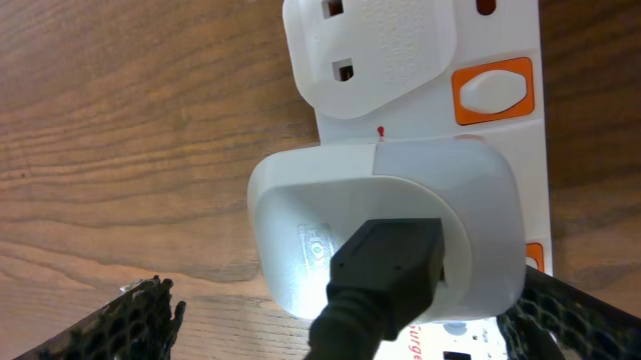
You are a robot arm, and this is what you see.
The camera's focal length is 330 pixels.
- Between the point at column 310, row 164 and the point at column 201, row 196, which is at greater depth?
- the point at column 201, row 196
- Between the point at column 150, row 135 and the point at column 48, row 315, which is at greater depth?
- the point at column 48, row 315
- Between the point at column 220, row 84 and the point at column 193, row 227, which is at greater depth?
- the point at column 193, row 227
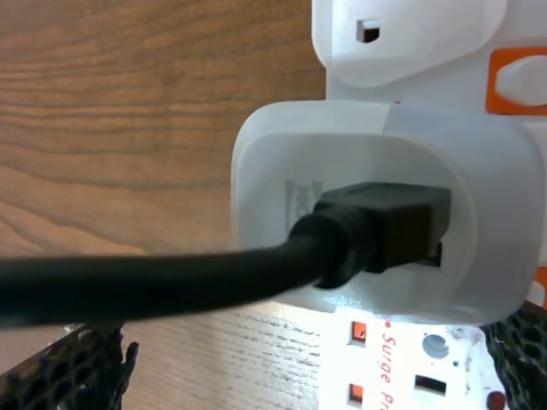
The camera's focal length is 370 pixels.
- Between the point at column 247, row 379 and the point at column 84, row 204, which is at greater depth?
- the point at column 84, row 204
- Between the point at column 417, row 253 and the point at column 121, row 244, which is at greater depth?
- the point at column 121, row 244
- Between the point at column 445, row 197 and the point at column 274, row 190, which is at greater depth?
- the point at column 274, row 190
